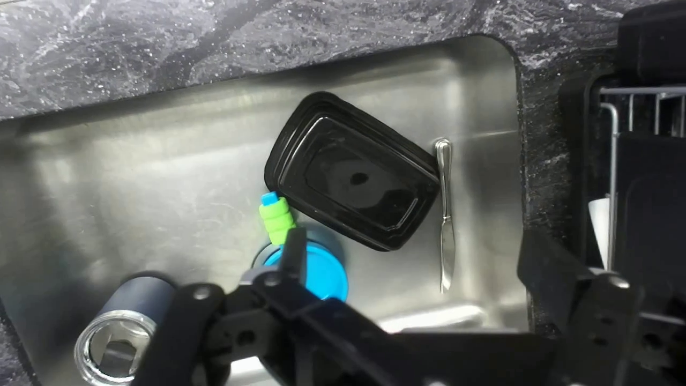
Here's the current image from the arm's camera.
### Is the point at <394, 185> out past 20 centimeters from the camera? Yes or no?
yes

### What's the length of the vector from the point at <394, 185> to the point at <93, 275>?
40.7 centimeters or so.

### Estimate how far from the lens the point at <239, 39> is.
Estimated at 32.8 centimeters.

